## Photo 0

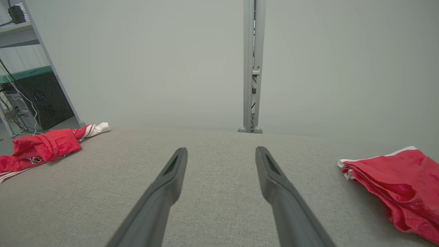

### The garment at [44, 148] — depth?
40.0 cm.

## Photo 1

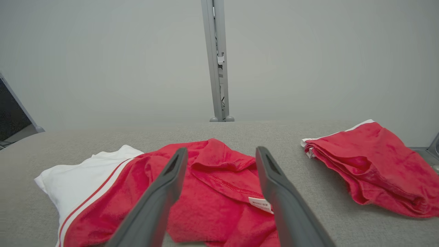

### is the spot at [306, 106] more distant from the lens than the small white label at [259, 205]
Yes.

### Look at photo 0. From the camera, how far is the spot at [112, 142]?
48.1 cm.

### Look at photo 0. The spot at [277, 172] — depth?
8.6 cm.

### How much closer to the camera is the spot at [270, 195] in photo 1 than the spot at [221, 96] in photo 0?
66.2 cm.

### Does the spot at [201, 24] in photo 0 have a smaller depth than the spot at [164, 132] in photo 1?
No.

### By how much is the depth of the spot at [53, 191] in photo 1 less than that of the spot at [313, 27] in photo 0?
33.5 cm.

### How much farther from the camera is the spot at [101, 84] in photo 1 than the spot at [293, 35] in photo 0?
15.1 cm.

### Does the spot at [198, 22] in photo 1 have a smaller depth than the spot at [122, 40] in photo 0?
Yes.

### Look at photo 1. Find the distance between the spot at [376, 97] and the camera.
66.0 cm.

